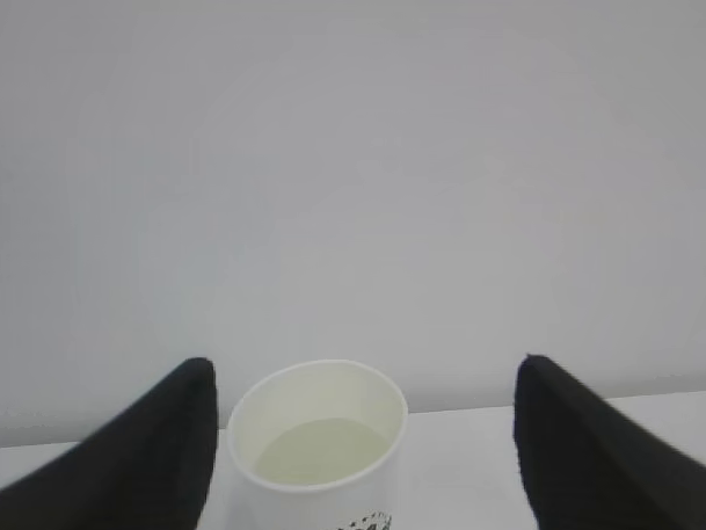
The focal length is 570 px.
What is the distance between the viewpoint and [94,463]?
0.263 ft

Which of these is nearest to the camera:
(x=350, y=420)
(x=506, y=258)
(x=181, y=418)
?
(x=181, y=418)

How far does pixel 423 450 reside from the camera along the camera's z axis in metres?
0.405

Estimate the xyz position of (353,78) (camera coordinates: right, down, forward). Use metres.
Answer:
(0.000, -0.113, 0.342)

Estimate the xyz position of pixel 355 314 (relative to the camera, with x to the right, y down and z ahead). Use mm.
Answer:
(2, 37, 423)

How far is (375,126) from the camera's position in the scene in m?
0.358

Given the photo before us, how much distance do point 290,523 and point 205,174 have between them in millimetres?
216

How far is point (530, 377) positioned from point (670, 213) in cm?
35.6

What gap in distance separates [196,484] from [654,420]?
15.90 inches

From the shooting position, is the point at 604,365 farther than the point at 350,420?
Yes

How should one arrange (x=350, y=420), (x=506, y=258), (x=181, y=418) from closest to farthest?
(x=181, y=418) → (x=350, y=420) → (x=506, y=258)

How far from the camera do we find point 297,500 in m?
0.234

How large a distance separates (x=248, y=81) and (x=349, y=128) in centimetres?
6.7

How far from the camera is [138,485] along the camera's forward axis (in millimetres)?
83

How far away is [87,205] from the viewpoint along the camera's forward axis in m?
0.369

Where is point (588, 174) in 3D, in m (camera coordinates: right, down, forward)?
(0.159, -0.061, 0.385)

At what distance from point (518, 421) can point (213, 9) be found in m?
0.289

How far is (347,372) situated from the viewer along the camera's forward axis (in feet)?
1.009

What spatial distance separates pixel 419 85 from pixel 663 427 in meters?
0.296

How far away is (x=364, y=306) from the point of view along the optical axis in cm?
42.0

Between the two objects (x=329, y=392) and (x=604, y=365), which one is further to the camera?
(x=604, y=365)

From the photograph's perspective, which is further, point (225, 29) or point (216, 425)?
point (225, 29)

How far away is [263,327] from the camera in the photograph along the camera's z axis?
0.422 m
